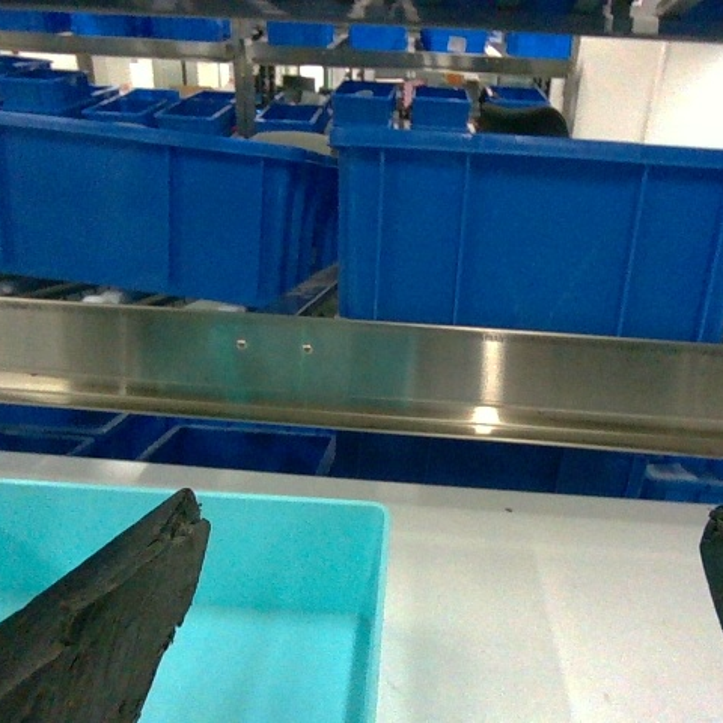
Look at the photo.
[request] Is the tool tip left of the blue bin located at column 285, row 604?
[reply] nope
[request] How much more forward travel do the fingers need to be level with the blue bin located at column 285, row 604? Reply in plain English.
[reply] Looking down the gripper's axis, the fingertips are behind the blue bin located at column 285, row 604 by 0.214 m.
